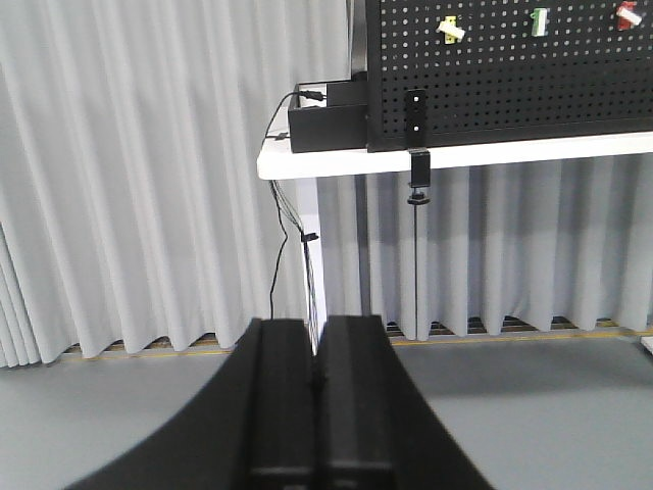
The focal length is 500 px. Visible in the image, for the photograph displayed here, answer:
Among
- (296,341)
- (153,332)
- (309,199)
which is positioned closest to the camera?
(296,341)

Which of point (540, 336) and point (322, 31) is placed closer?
point (322, 31)

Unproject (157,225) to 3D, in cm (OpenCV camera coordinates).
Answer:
(-49.8, 0.9, 159.5)

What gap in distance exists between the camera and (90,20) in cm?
142.9

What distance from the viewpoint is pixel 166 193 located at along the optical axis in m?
1.587

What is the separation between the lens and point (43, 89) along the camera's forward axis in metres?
1.481

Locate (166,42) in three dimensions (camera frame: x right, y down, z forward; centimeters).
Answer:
(-41.1, -49.9, 140.6)

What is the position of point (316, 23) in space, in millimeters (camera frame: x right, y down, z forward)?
(5, -543, 1385)

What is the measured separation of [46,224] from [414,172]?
128.2 centimetres

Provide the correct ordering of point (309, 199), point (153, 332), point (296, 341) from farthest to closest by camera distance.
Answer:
1. point (153, 332)
2. point (309, 199)
3. point (296, 341)

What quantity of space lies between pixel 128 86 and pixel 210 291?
0.690m

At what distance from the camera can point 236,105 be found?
57.41 inches

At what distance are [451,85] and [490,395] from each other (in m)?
1.068

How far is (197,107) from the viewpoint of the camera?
1.471 meters

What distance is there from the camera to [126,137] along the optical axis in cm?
151.6

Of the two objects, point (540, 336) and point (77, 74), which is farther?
point (540, 336)

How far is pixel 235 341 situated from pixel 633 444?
1.186 metres

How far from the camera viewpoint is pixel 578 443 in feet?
4.290

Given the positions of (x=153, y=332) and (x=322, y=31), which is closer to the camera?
(x=322, y=31)

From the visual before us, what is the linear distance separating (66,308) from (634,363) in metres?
1.853

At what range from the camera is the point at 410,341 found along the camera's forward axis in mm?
1761

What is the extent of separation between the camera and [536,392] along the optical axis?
4.908 ft

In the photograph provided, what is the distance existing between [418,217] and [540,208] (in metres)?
0.379
